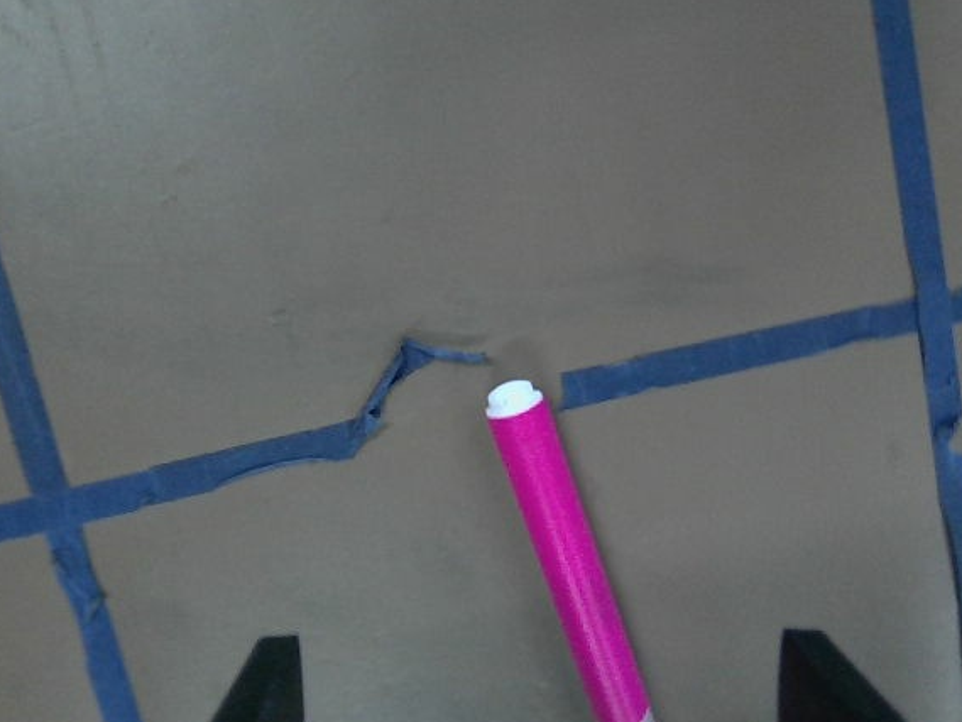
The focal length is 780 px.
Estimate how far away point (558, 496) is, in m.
0.204
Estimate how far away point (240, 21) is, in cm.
19.1
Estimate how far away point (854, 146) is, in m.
0.207
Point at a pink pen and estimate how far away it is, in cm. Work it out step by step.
Pixel: (518, 411)
Opposite edges: (551, 591), (604, 573)
Size in pixels = √((604 − 551)² + (591 − 573)²) = 56 px
True size ≈ 1.5 cm
Distance from the camera = focal length × true size / size in pixels = 780 × 1.5 / 56 = 20.9 cm
